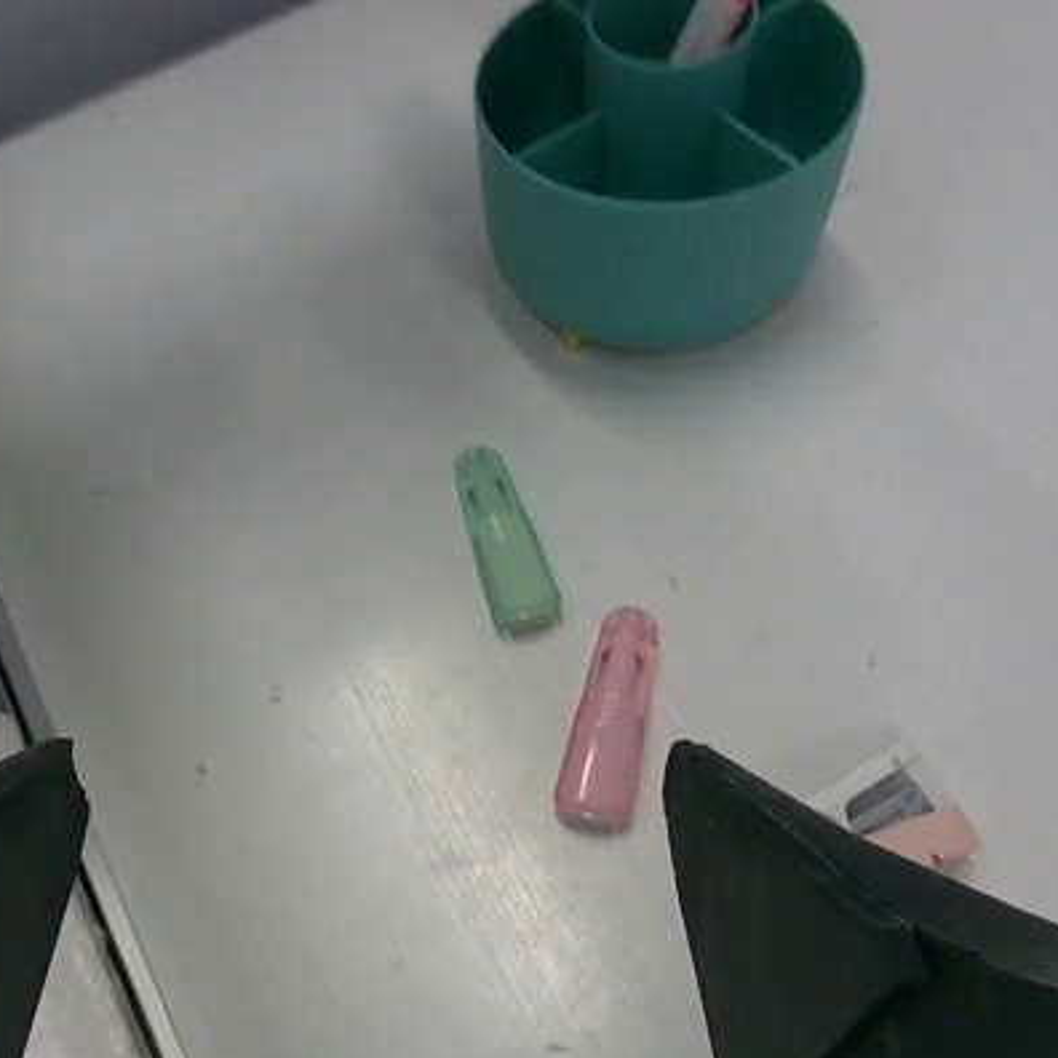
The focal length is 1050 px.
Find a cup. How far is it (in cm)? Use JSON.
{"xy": [669, 255], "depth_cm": 38.9}
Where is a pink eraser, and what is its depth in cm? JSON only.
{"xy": [607, 717], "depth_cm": 37.6}
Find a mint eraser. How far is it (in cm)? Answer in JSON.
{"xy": [506, 535], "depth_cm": 41.4}
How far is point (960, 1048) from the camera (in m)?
0.068
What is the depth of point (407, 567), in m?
0.426
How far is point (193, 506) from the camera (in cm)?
45.3
